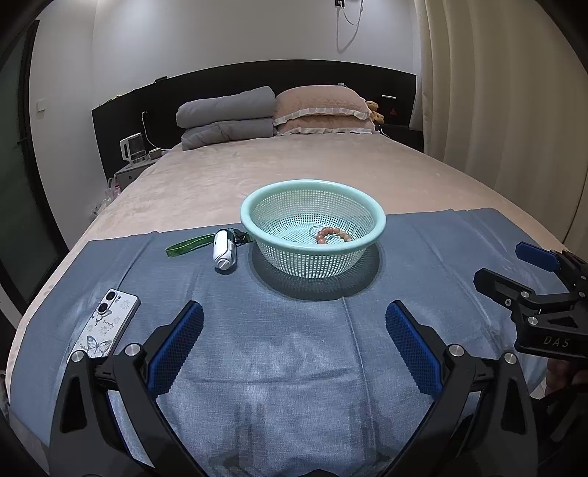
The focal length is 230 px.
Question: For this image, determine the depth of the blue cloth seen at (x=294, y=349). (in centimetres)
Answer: 22.6 cm

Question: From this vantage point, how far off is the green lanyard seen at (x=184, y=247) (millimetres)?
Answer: 365 mm

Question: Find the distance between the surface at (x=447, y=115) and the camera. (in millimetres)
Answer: 1180 mm

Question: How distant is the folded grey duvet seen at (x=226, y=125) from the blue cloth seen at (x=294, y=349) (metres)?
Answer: 1.333 m

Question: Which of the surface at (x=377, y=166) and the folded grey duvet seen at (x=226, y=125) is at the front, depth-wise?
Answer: the surface at (x=377, y=166)

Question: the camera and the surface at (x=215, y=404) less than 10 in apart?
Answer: yes

